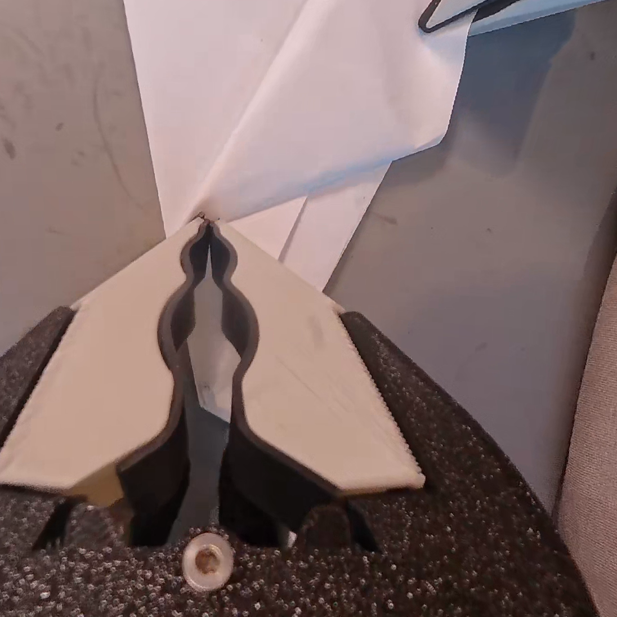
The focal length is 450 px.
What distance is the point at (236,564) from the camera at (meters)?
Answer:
0.054
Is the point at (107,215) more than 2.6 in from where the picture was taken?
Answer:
yes
